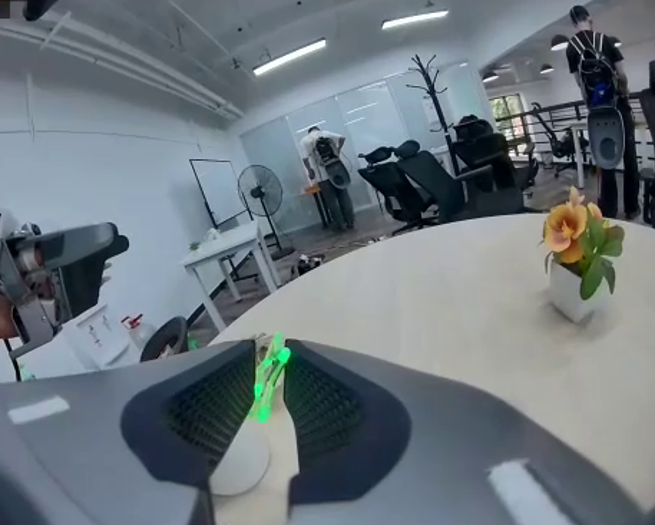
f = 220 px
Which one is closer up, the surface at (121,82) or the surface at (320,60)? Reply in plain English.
Closer: the surface at (121,82)
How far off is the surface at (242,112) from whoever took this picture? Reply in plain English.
About 3.63 metres from the camera.
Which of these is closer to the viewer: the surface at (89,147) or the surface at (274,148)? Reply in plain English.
the surface at (89,147)
